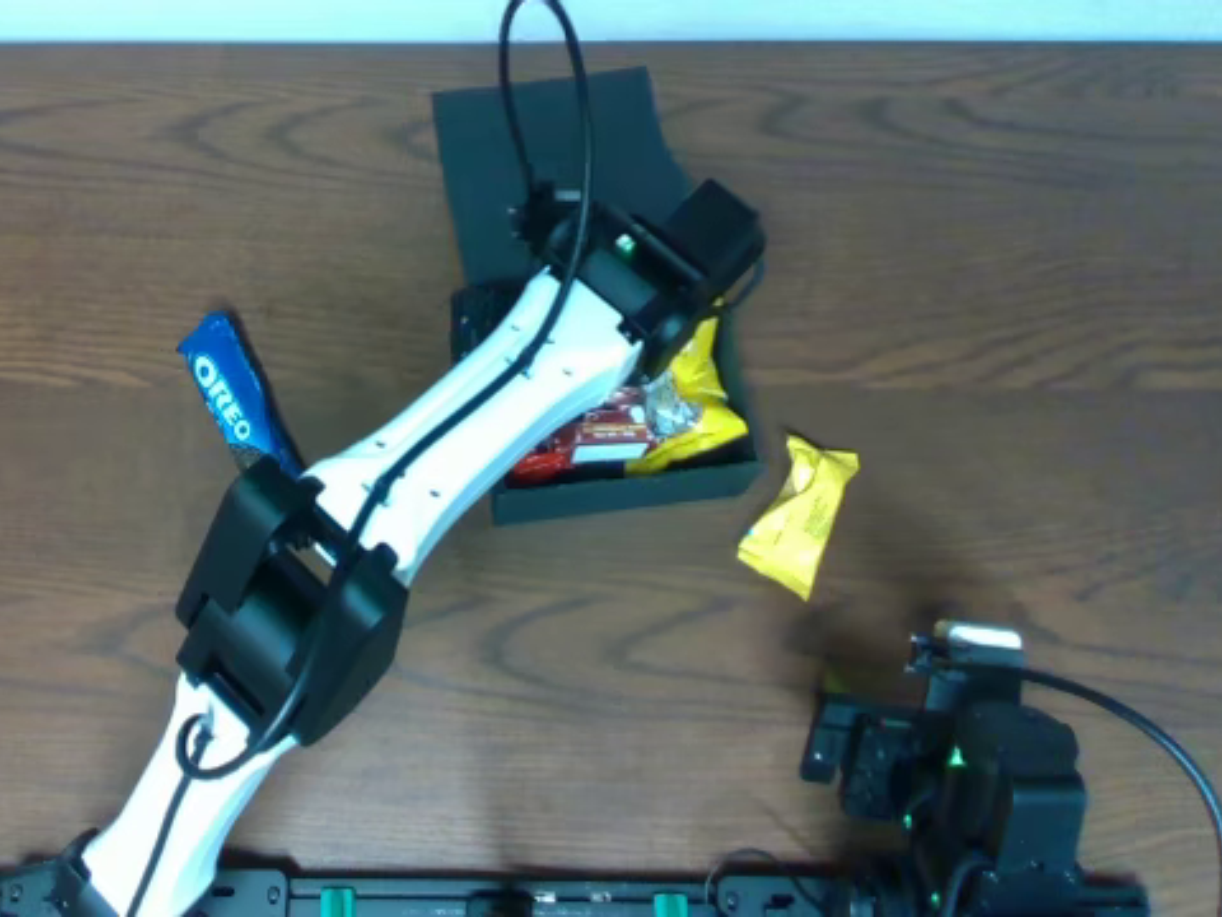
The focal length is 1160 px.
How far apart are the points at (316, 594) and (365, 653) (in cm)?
6.8
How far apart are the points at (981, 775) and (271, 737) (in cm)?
34.8
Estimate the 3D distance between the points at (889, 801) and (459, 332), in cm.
39.3
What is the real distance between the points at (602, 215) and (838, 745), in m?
0.36
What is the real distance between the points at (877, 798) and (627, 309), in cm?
35.8
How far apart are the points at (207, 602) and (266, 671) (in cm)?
4.2
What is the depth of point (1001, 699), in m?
0.61
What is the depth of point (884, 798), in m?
0.70
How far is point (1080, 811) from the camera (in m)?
0.55
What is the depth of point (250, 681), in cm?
54.0
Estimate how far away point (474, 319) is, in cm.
75.9
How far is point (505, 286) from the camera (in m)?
0.74
